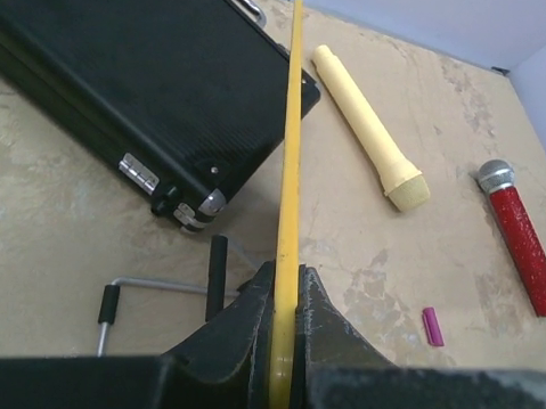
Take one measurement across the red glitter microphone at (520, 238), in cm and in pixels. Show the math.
Actual size: about 4.0 cm
Edge pixels: (508, 244), (535, 232)
Size in pixels = sqrt((535 - 508)^2 + (244 - 232)^2) = 30 px
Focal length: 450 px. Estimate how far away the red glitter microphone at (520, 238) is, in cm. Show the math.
Distance = focal length * actual size / size in pixels = 450 * 4.0 / 30 = 60.0 cm
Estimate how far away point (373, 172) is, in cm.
54.5
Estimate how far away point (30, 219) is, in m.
0.31
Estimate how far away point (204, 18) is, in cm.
40.7
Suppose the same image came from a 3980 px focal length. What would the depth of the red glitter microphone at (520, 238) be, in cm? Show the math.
Distance = focal length * actual size / size in pixels = 3980 * 4.0 / 30 = 530.7 cm
